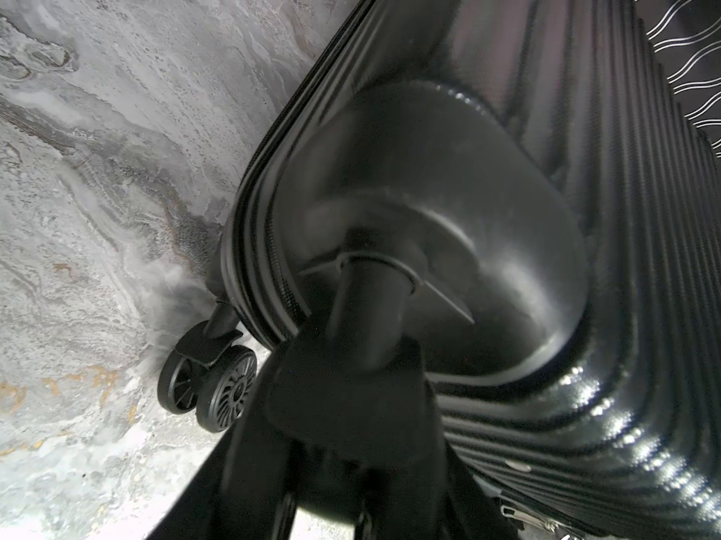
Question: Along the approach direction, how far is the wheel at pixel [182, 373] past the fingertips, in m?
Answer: 0.094 metres

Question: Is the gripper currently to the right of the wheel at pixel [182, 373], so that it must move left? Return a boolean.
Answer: true

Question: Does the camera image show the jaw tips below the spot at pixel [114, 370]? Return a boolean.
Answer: true

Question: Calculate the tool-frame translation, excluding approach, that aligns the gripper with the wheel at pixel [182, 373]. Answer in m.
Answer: left: 0.104 metres, down: 0.066 metres

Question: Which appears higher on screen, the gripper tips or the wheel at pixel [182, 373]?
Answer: the wheel at pixel [182, 373]

